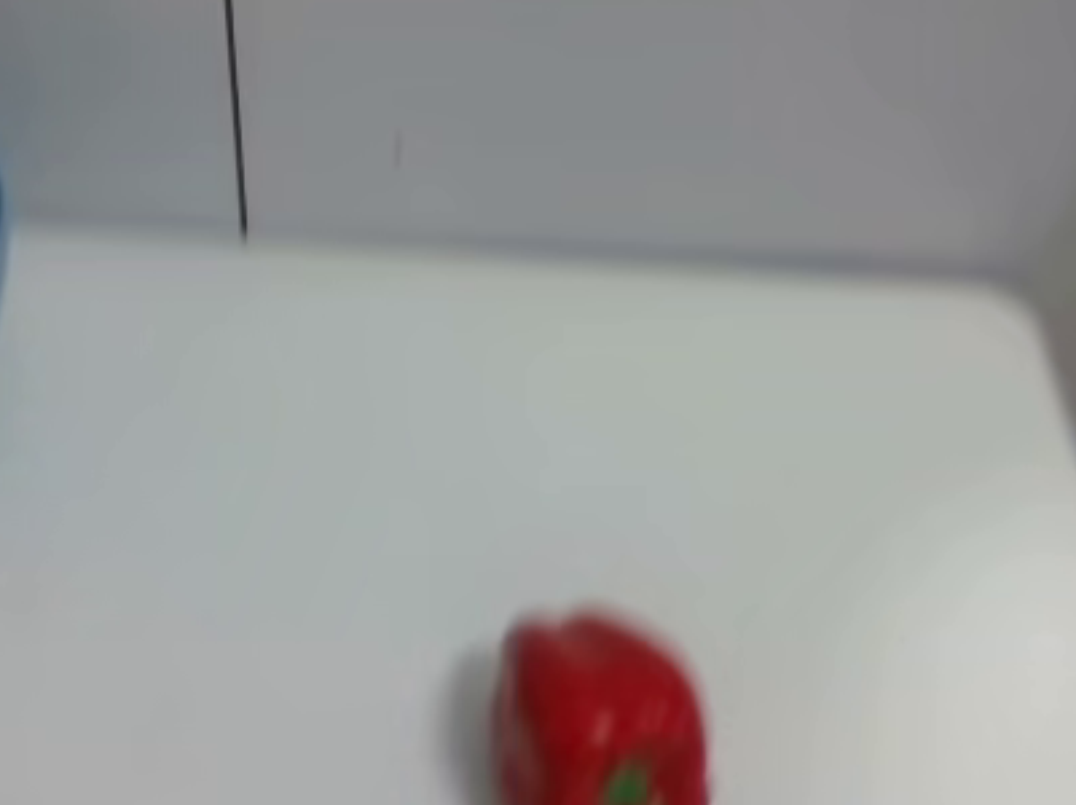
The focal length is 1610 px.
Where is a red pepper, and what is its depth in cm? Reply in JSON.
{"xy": [599, 723], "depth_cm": 51.3}
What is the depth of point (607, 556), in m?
0.645
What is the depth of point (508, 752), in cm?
53.4
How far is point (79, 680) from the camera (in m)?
0.584
